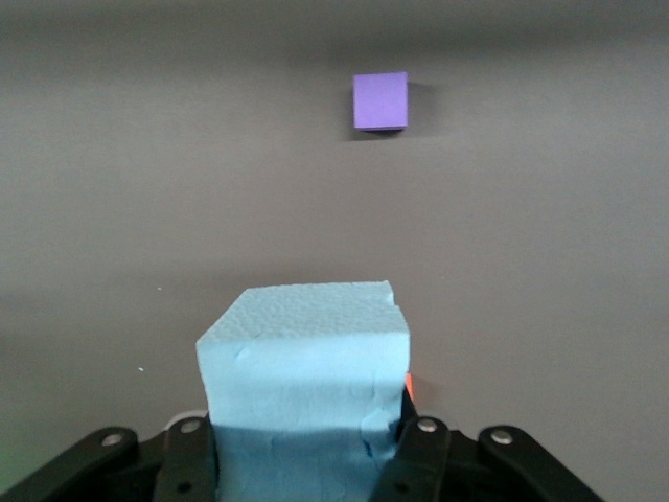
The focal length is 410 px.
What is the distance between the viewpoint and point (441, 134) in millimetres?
525

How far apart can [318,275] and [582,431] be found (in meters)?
0.46

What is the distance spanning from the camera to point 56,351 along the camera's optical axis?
27.07 inches

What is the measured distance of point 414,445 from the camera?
10.4 cm

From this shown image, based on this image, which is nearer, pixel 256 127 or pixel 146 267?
pixel 256 127

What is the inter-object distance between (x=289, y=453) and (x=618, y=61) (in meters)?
0.58

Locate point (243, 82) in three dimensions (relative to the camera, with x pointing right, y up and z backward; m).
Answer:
(-0.127, 0.230, -0.543)

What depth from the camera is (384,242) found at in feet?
1.86

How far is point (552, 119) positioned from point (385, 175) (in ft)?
0.72

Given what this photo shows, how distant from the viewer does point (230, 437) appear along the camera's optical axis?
0.11m

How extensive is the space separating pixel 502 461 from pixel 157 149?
1.977 ft

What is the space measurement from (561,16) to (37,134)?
2.414 feet

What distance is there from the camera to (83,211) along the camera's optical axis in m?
0.62

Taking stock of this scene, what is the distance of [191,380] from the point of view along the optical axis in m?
0.66

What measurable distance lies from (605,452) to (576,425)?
62 mm

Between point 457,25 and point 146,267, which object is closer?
point 457,25

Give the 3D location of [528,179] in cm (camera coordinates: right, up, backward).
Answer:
(24.9, 9.5, -52.5)

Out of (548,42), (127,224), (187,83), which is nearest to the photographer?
(548,42)

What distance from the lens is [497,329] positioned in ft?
1.89

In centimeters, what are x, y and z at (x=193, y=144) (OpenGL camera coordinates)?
(-20.3, 15.3, -57.2)

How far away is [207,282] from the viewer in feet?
2.03

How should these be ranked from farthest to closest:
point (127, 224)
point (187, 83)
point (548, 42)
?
1. point (127, 224)
2. point (187, 83)
3. point (548, 42)

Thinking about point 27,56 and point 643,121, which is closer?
point 643,121
